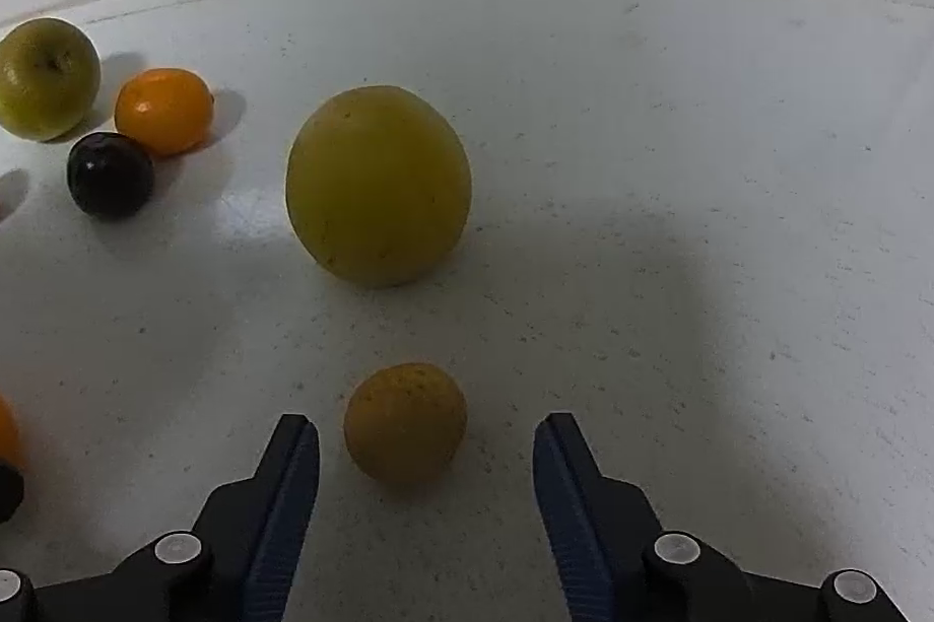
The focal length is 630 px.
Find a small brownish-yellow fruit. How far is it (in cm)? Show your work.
Position in the image: (404, 422)
Opposite edges: (367, 474), (444, 371)
Size in pixels = √((444 - 367)² + (474 - 371)²) = 129 px
Physical size ≈ 2.8 cm
Depth = focal length · physical size / size in pixels = 630 · 2.8 / 129 = 13.7 cm
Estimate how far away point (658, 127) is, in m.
0.21
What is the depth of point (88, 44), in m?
0.21
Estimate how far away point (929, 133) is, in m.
0.21
